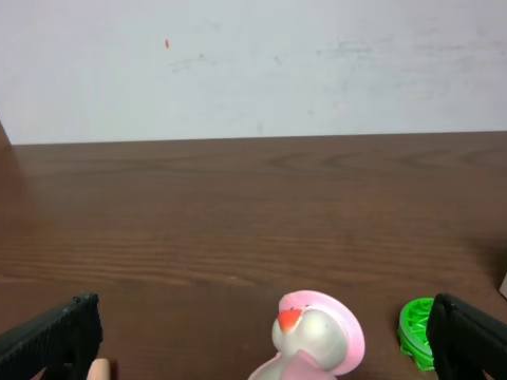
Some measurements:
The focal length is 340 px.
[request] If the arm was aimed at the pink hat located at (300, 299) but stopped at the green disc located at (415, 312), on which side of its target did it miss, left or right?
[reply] right
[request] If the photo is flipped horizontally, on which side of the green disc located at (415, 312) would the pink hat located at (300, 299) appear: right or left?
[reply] right
